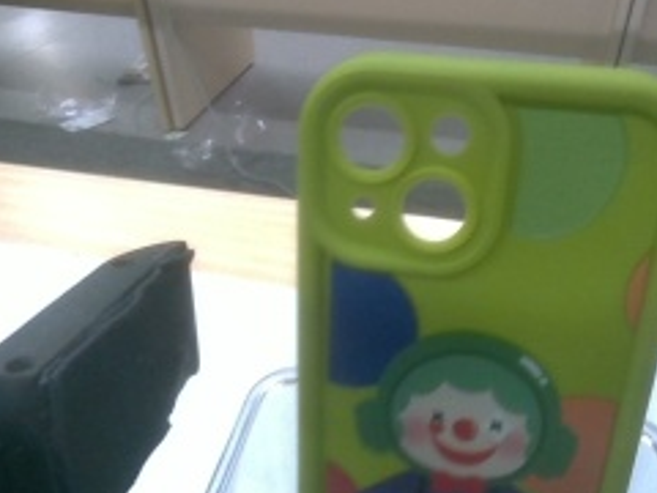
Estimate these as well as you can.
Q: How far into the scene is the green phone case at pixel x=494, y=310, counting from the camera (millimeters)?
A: 120mm
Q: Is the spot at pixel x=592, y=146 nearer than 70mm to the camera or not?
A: no
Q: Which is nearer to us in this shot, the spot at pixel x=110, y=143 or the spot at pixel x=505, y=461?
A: the spot at pixel x=505, y=461
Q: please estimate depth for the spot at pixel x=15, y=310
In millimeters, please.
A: 288mm
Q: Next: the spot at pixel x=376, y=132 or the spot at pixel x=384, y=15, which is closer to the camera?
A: the spot at pixel x=376, y=132
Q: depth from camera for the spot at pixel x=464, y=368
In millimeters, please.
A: 126mm
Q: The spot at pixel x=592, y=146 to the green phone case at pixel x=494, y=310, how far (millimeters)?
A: 38mm
